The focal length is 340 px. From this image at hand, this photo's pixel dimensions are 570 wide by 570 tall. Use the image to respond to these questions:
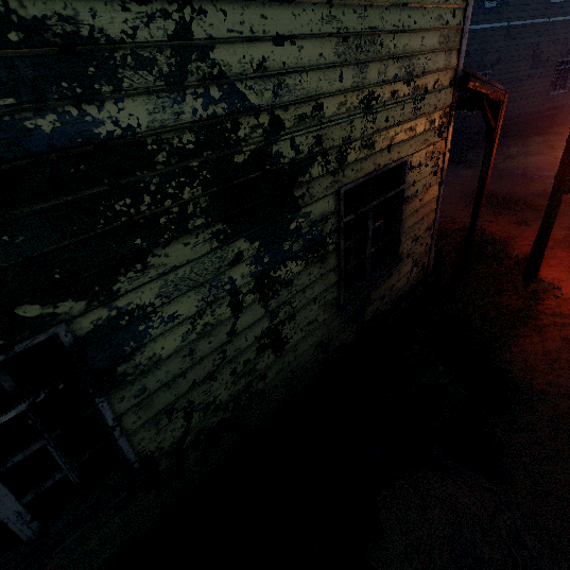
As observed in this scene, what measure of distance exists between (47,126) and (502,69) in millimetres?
19608

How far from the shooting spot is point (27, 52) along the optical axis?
1.39 meters

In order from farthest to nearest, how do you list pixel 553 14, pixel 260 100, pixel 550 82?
pixel 550 82 → pixel 553 14 → pixel 260 100

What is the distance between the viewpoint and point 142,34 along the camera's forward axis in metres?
1.68

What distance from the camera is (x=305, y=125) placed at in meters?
2.77

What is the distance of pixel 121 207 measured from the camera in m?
1.90

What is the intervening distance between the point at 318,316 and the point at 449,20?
12.3ft

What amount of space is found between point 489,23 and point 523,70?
11.3 feet

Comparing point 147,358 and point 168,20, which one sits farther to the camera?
point 147,358

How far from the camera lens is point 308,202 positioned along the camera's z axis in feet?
10.2

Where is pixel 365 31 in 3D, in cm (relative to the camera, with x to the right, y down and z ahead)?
(70, -222, 289)

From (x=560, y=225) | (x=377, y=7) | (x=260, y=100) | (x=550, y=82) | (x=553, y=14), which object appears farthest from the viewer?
(x=550, y=82)

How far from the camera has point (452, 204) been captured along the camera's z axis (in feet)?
37.1

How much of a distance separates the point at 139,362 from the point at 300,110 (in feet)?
7.48

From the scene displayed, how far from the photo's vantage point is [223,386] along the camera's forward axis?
3.12m

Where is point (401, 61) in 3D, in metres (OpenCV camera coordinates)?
(1.20, -2.33, 3.46)

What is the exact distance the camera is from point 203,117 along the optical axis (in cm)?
207

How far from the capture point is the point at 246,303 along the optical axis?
295 centimetres

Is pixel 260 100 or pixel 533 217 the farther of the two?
pixel 533 217

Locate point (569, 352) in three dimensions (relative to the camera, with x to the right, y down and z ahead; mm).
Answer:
(4615, 1094, 5784)

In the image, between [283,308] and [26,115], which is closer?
[26,115]

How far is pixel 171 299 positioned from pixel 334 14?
100 inches

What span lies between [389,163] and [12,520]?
445cm
